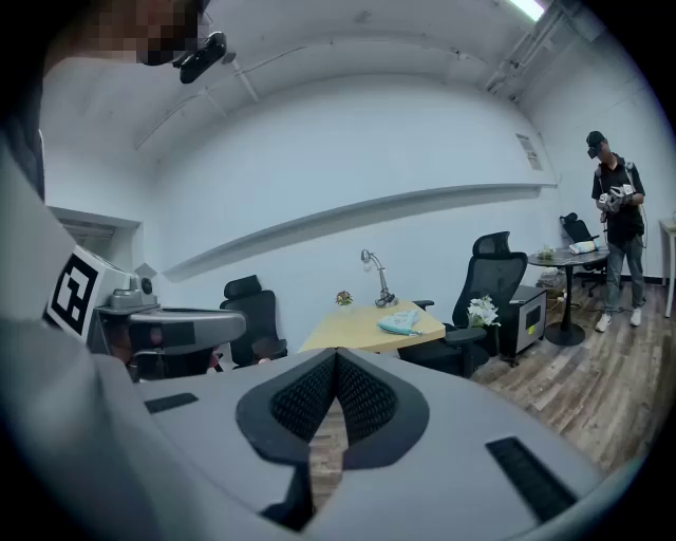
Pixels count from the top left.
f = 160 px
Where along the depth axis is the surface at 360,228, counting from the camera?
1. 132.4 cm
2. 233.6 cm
1. 132.4 cm
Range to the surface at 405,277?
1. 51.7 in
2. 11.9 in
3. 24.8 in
1. 51.7 in
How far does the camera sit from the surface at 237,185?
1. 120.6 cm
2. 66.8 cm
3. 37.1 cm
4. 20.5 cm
1. 120.6 cm
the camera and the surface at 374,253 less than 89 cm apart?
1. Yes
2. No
2. No
